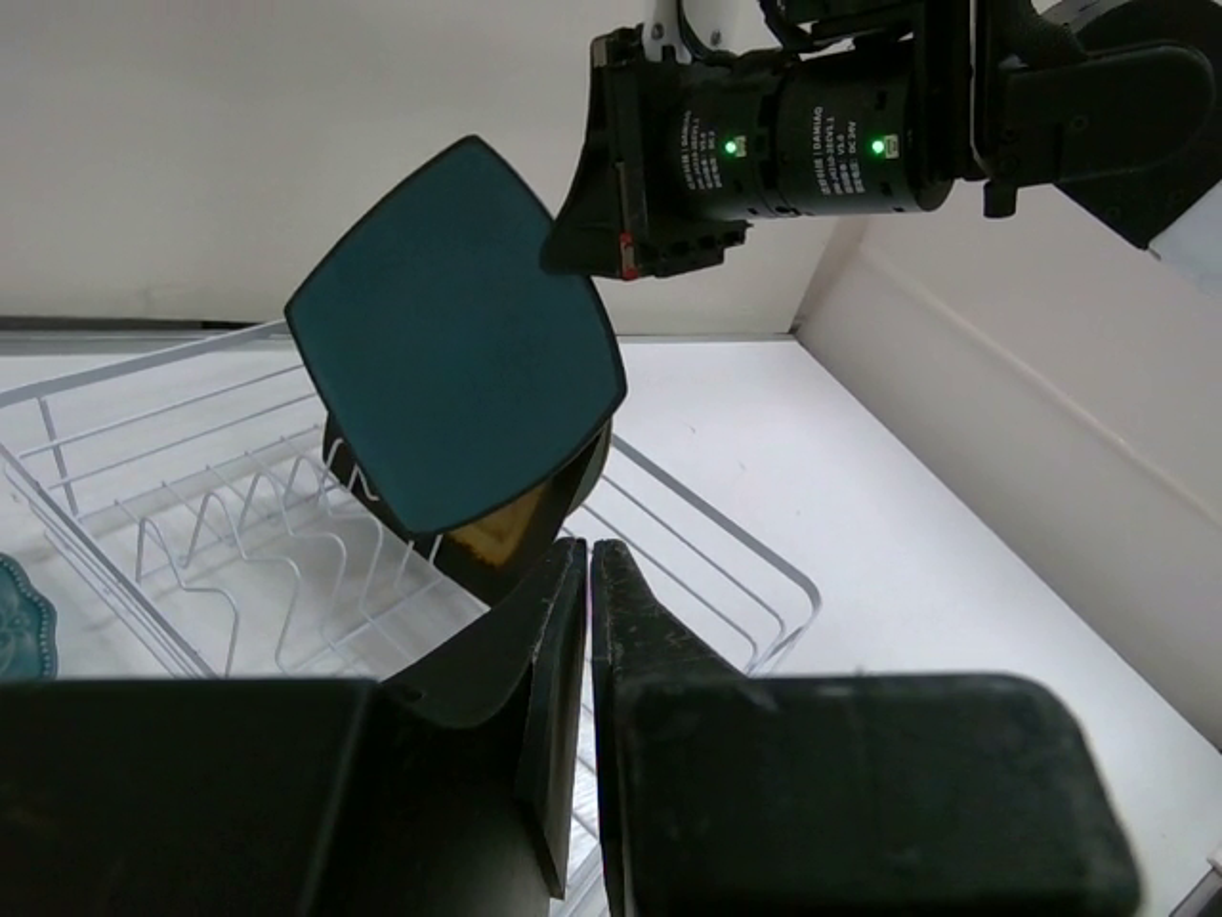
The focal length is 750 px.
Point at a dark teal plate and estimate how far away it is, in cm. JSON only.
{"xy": [464, 367], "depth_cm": 41.4}
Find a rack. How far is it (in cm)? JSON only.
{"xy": [172, 469], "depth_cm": 53.1}
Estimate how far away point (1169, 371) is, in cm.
72.4
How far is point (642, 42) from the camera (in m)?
0.283
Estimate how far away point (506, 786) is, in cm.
6.6
